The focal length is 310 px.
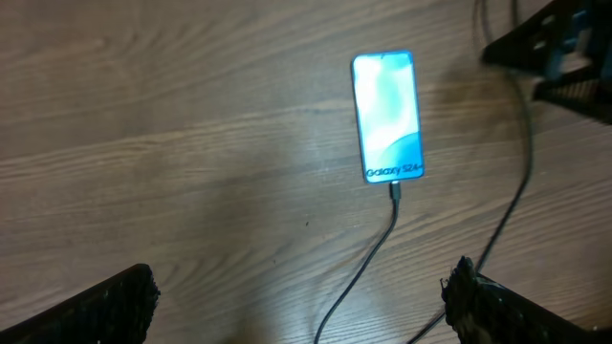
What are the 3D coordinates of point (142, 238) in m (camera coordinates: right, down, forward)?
(-0.200, 0.080, 0.378)

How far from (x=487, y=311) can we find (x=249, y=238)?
332 millimetres

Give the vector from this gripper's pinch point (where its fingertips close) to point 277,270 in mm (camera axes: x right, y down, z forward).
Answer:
(-35, 90, 294)

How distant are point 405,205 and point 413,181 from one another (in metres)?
0.03

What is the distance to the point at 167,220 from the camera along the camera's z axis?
37.9 cm

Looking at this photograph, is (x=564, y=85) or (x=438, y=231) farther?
(x=438, y=231)

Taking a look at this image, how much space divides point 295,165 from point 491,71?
28.1 centimetres

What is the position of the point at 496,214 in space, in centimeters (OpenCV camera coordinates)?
(25.0, 5.5, 40.6)

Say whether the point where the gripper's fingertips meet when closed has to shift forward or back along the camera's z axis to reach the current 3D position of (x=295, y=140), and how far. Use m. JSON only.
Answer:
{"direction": "forward", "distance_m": 0.290}

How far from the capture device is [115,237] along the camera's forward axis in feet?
1.23

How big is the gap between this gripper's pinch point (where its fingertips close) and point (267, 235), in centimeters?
29.9

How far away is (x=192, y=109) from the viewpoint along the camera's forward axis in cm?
37.6

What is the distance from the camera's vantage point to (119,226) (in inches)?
14.77

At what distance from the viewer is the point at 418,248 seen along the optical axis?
401 millimetres

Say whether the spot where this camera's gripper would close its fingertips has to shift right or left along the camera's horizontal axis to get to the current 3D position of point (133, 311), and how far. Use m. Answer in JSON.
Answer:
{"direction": "left", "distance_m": 0.047}

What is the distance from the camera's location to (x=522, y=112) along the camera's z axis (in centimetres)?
40.3

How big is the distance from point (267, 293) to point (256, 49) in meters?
0.30

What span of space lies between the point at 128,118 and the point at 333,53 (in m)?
0.26

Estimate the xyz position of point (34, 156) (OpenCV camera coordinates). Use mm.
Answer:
(-324, -20, 366)

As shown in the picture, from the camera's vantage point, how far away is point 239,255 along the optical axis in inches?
15.19

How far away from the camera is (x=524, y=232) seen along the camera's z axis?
0.41m

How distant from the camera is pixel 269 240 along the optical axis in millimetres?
388

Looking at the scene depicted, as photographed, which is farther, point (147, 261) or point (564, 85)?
point (147, 261)

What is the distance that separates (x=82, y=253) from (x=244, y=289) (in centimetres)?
20.0

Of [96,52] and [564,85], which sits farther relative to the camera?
[96,52]
